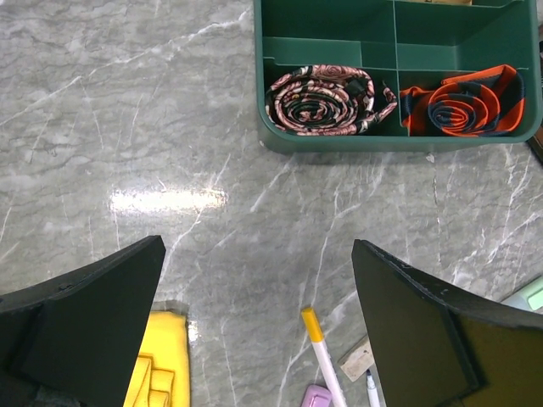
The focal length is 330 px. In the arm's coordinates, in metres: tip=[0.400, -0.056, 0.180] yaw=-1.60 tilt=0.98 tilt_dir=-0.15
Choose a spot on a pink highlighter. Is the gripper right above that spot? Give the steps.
Pink highlighter: pixel (317, 394)
Spot straight below the gripper: (235, 240)
Gap right in the image ≈ 0.078 m
Gap up in the image ≈ -0.143 m
Image right, in the arm's axes = (cos(yaw), sin(yaw)) = (cos(-1.60), sin(-1.60)) = (-0.029, -1.000)
Image up, in the arm's axes = (-sin(yaw), cos(yaw)) = (1.000, -0.029)
Move = gap right * image right + gap up * image up = 0.078 * (-0.029, -1.000) + (-0.143) * (1.000, -0.029) = (-0.145, -0.074) m
Target = tip + move = (0.400, -0.056) + (-0.145, -0.074) = (0.255, -0.130) m
Distance to move = sqrt((-0.145)^2 + (-0.074)^2) = 0.163 m
Lined up (within 0.02 m)? 0.163 >= 0.02, so no
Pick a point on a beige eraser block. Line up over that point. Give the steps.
Beige eraser block: pixel (357, 360)
Spot straight below the gripper: (235, 240)
Gap right in the image ≈ 0.117 m
Gap up in the image ≈ -0.114 m
Image right, in the arm's axes = (cos(yaw), sin(yaw)) = (cos(-1.60), sin(-1.60)) = (-0.029, -1.000)
Image up, in the arm's axes = (-sin(yaw), cos(yaw)) = (1.000, -0.029)
Move = gap right * image right + gap up * image up = 0.117 * (-0.029, -1.000) + (-0.114) * (1.000, -0.029) = (-0.117, -0.114) m
Target = tip + move = (0.400, -0.056) + (-0.117, -0.114) = (0.283, -0.170) m
Distance to move = sqrt((-0.117)^2 + (-0.114)^2) = 0.163 m
Lined up to begin with (within 0.02 m)? 0.163 >= 0.02, so no
